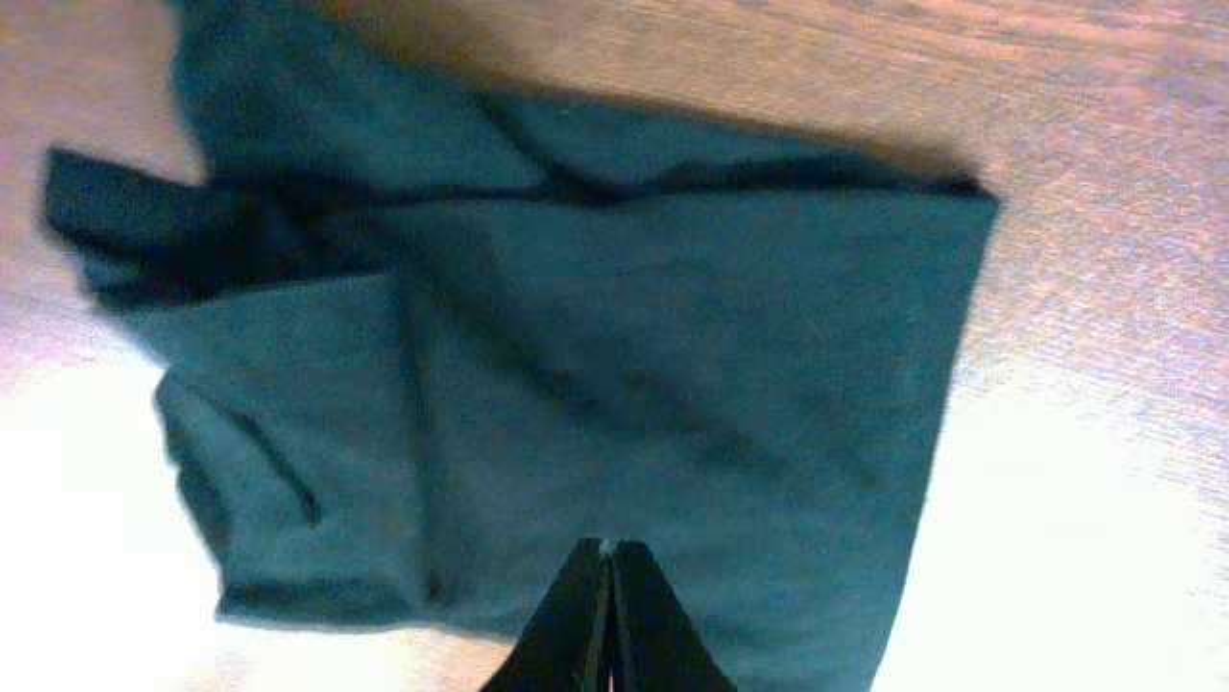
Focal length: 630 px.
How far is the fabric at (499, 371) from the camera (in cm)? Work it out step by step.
Real size ~ 25.2 cm
Edge pixels: (84, 267), (926, 478)
Size in pixels = sqrt((926 - 84)**2 + (478 - 267)**2) = 868 px
Depth = focal length * real size / size in pixels = 630 * 25.2 / 868 = 18.3 cm
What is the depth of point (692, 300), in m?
0.19
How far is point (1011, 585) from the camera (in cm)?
19.4
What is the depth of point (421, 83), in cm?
18.5
